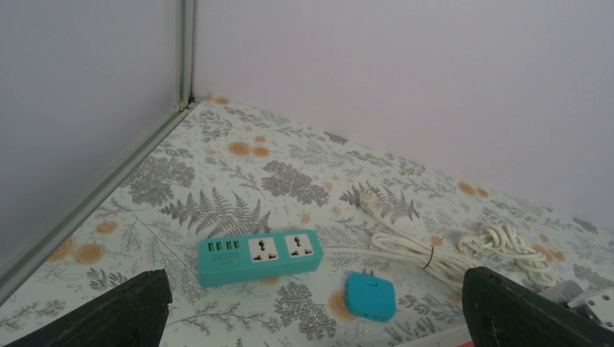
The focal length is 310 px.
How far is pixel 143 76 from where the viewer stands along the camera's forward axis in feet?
1.734

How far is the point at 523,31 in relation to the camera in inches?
19.97

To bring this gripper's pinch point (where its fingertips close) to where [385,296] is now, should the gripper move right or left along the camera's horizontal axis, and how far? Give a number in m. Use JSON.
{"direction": "right", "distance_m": 0.101}

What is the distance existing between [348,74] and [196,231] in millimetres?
400

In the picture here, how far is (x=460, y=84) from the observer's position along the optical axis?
0.581 meters

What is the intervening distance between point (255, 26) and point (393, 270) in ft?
1.609

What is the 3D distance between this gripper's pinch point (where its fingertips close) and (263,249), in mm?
317

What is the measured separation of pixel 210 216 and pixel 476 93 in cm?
52.1

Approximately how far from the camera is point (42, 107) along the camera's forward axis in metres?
0.349

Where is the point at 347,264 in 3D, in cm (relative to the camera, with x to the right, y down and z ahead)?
(5.7, 13.3, 45.5)

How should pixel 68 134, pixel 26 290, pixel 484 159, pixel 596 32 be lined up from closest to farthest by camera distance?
pixel 26 290
pixel 68 134
pixel 596 32
pixel 484 159

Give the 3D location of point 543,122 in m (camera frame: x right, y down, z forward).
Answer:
(0.452, -0.096, 0.596)

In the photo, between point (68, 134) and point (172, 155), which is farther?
point (172, 155)

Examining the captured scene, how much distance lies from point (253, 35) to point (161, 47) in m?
0.166

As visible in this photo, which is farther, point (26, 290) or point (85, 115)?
point (85, 115)

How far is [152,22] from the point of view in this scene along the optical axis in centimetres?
50.1

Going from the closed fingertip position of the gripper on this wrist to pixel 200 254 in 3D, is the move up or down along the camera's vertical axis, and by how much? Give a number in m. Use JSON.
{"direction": "down", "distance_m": 0.063}

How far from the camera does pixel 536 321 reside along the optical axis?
64 millimetres

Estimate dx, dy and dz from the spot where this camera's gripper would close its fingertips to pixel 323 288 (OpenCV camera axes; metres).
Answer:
(0.018, 0.120, 0.321)

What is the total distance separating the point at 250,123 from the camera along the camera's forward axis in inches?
25.27

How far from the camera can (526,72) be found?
54.5 centimetres

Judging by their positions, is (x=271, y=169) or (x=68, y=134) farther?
(x=271, y=169)

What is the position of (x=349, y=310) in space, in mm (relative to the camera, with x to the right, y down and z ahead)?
(52, 176, 398)

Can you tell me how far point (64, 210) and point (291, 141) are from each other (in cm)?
38.5

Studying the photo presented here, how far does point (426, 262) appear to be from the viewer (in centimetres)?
46.6

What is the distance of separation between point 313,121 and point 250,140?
159mm

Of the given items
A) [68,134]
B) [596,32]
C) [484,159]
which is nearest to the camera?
[68,134]
